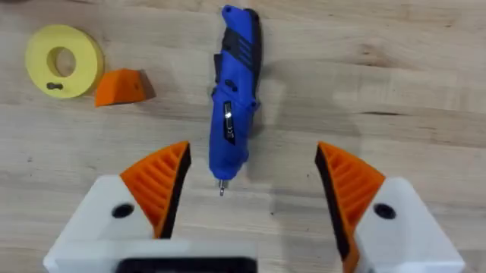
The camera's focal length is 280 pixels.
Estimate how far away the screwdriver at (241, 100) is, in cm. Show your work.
Real size ≈ 5.7 cm
Opposite edges: (211, 99), (259, 102)
Size in pixels = √((259 - 211)² + (102 - 99)²) = 48 px
Distance from the camera = focal length × real size / size in pixels = 280 × 5.7 / 48 = 33.2 cm
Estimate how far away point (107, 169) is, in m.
0.377
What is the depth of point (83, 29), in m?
0.348
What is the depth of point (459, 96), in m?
0.358
